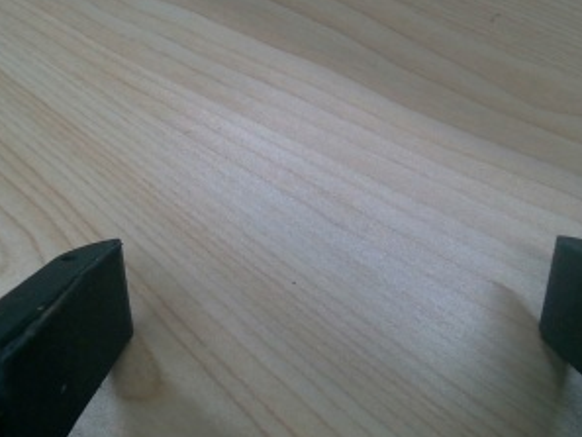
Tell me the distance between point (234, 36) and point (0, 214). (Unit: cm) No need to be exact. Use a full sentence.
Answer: A string stretched from point (234, 36) to point (0, 214) would measure 10 centimetres.
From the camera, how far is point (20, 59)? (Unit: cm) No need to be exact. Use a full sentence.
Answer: The z-distance from the camera to point (20, 59) is 16 centimetres.
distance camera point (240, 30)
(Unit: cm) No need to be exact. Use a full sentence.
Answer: The distance between the camera and point (240, 30) comes out to 17 centimetres.
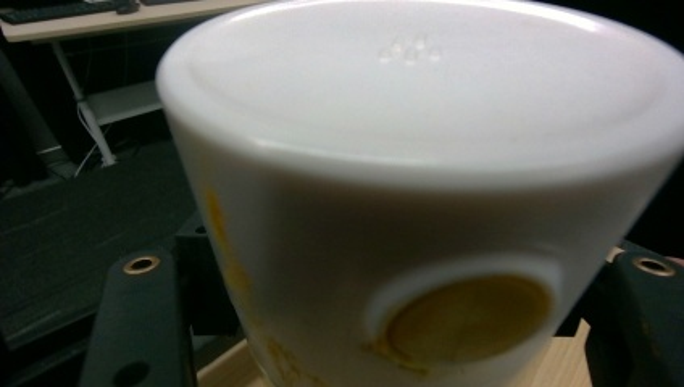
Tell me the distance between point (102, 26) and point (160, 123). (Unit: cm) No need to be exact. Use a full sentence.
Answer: A string stretched from point (102, 26) to point (160, 123) would measure 111 centimetres.
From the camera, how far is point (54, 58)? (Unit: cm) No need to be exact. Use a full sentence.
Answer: The z-distance from the camera to point (54, 58) is 179 centimetres.
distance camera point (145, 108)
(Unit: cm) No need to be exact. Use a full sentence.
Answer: The distance between the camera and point (145, 108) comes out to 206 centimetres.
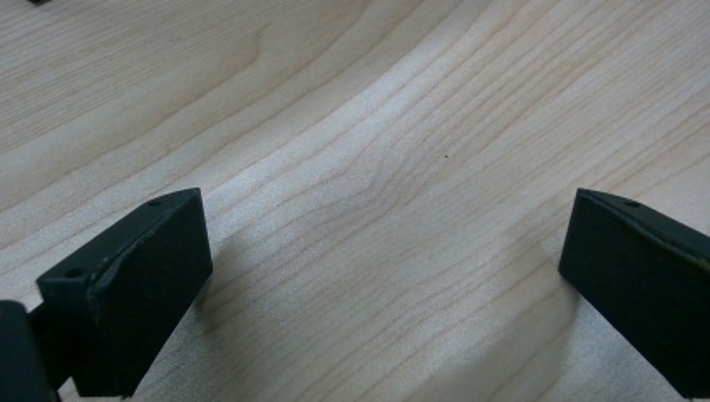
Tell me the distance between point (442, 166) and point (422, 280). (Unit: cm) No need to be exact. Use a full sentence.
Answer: A string stretched from point (442, 166) to point (422, 280) would measure 5 centimetres.
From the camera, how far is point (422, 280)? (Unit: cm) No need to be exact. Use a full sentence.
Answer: The z-distance from the camera to point (422, 280) is 12 centimetres.
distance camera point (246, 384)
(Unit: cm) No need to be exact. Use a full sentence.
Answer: The distance between the camera and point (246, 384) comes out to 11 centimetres.
